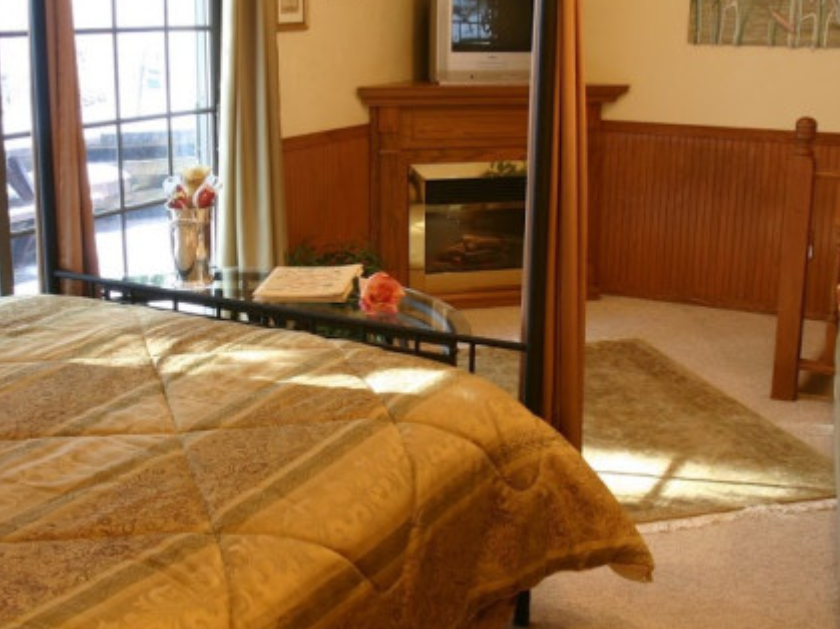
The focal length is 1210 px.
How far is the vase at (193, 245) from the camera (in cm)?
378.7
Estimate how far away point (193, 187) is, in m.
3.853
